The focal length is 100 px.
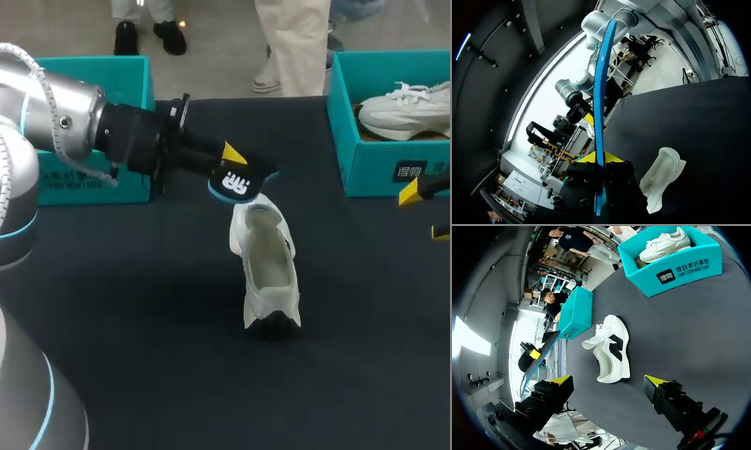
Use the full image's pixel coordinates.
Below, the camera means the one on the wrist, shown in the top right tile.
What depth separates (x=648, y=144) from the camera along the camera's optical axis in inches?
16.04

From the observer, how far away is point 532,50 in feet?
6.495

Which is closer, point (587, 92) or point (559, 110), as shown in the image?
point (587, 92)

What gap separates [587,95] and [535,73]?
6.077ft

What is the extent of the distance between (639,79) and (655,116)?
2767 millimetres

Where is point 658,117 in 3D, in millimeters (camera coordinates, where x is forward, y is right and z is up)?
(440, 294, -14)

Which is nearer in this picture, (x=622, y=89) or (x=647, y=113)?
(x=647, y=113)

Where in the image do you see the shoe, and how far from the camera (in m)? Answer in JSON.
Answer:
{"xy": [662, 177], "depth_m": 0.195}

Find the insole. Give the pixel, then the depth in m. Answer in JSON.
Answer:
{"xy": [600, 107], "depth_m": 0.075}

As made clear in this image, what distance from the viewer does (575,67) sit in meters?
2.995

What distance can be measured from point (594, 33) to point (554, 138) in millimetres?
2343

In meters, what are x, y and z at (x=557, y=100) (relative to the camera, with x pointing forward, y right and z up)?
(2.865, -1.356, 0.437)

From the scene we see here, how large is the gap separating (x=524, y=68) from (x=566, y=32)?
1.928m

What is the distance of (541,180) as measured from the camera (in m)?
2.274

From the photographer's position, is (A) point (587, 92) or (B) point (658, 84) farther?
(B) point (658, 84)

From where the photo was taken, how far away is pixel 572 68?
2970mm

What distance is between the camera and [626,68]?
3.665m

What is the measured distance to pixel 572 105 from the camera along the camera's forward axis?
1.355ft

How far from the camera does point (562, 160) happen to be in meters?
2.766
